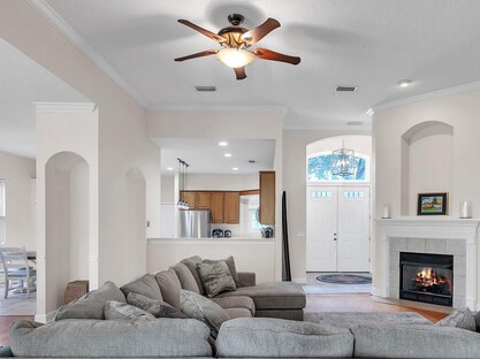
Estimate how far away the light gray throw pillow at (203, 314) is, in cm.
204.7
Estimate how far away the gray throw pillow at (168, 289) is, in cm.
310.1
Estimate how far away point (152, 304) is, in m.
2.119
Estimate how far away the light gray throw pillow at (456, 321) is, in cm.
187.2
